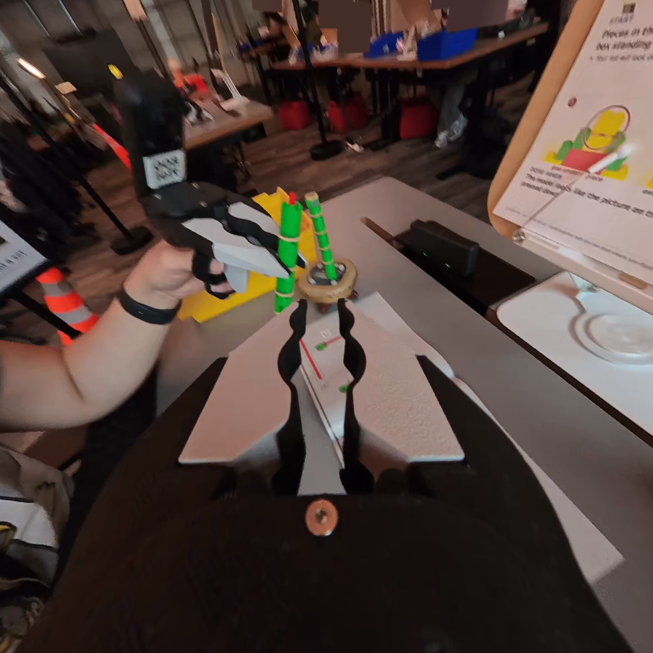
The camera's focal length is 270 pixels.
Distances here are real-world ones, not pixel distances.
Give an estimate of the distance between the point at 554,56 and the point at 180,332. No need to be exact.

24 inches.

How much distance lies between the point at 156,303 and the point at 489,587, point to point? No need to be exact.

14 inches.

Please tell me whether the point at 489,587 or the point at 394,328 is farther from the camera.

The point at 394,328.

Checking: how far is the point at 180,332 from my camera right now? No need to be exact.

21 inches.

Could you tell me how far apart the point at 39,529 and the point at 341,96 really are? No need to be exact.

148 inches.

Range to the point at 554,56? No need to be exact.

10 inches.

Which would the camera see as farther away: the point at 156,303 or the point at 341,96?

The point at 341,96.

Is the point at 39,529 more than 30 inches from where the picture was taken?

No.

